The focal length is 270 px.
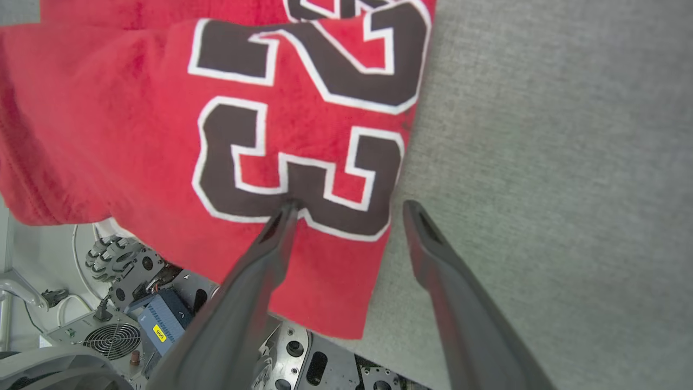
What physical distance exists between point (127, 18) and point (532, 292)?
9.09 inches

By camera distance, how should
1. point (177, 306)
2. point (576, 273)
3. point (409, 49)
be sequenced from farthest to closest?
point (177, 306), point (576, 273), point (409, 49)

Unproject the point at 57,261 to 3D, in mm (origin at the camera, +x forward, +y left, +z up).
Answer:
(781, 898, -214)

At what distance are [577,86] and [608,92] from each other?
0.011 meters

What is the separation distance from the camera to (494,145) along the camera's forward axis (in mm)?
107

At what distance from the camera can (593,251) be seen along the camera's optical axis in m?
0.104

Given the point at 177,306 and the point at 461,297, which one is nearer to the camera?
the point at 461,297

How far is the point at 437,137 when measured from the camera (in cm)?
11.2

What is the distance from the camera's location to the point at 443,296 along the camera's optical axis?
75 mm

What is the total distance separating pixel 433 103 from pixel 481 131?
0.023 meters

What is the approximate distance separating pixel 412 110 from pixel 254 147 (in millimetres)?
58

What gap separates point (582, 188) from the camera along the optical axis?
101 millimetres

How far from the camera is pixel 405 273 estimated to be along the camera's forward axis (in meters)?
0.130

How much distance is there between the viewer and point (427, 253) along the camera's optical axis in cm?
8.3

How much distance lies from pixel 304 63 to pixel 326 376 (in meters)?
0.452

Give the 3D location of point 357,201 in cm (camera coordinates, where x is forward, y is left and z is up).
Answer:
(10.1, -0.5, -0.3)

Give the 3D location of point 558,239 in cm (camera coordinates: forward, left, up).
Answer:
(10.7, -8.9, -1.9)

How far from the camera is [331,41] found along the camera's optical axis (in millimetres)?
88

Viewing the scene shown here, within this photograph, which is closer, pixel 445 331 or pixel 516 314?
pixel 445 331

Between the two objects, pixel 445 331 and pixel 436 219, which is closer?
pixel 445 331

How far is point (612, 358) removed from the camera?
111 mm

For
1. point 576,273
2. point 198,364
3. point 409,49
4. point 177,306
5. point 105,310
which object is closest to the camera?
point 198,364

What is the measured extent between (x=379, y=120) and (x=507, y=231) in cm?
7.4
